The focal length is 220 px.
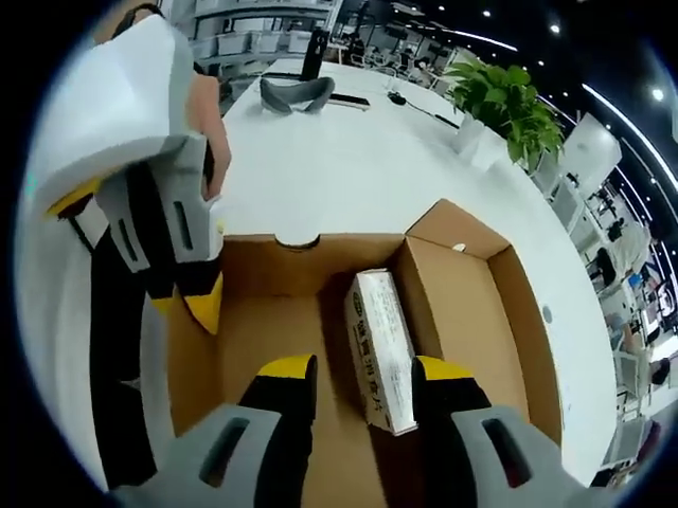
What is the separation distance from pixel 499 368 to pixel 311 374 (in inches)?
6.43

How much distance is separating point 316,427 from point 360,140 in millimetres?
463

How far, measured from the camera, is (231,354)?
0.156 metres

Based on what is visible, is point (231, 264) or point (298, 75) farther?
point (298, 75)

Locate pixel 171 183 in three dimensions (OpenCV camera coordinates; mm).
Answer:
(-84, -34, 71)

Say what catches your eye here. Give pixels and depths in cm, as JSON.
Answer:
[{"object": "white table", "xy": [350, 160], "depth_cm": 35.5}, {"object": "white pack", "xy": [380, 344], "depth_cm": 13.7}, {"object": "green plant", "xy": [509, 106], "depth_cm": 33.8}, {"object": "box", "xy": [466, 286], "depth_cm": 17.4}]

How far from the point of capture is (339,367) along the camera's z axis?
0.179 m

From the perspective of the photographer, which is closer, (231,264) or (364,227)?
(231,264)

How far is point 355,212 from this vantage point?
289mm

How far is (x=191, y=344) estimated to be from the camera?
0.105 metres

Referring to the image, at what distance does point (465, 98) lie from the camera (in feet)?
1.386

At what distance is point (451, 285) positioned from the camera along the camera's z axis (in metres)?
0.159

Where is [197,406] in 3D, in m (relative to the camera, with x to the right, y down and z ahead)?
(-0.098, 0.091, 0.088)

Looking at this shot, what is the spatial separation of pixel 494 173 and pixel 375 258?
0.640m

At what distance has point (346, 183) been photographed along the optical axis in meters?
0.317

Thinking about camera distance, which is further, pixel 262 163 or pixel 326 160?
pixel 326 160

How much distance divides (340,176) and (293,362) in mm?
287

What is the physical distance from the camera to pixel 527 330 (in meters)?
0.184
